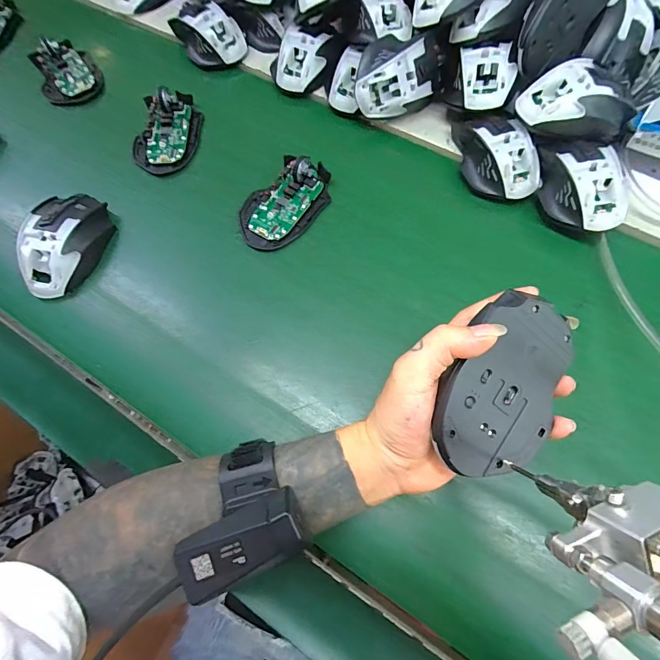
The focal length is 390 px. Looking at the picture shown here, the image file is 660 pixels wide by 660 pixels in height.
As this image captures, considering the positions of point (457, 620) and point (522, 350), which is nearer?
point (522, 350)

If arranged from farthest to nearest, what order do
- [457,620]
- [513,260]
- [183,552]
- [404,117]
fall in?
[404,117] → [513,260] → [457,620] → [183,552]

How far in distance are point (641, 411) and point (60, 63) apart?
2.506 ft

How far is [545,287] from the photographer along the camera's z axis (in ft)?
1.235

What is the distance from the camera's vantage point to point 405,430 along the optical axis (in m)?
0.221

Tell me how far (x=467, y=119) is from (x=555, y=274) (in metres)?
0.187

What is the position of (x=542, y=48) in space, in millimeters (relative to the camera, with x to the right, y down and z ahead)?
(209, -277, 379)

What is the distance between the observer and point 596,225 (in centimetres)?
36.2

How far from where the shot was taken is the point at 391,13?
42.6 cm

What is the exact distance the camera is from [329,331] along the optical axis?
37.1 centimetres

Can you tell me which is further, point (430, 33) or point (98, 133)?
point (98, 133)

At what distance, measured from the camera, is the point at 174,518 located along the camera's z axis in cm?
23.6

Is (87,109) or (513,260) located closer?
(513,260)

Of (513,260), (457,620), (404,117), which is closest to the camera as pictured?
(457,620)

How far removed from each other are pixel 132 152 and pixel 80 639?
45.8cm

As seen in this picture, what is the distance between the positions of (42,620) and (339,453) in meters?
0.181

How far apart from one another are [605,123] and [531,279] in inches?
6.52

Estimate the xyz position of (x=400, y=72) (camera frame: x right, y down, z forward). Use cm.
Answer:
(7.3, -26.6, 39.9)

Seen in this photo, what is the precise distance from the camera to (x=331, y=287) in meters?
0.387

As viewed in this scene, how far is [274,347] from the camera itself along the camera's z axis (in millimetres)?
364

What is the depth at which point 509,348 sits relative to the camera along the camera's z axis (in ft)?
0.744

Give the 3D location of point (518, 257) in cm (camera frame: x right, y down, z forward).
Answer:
(19.0, -7.3, 38.8)

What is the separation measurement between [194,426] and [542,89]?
452mm
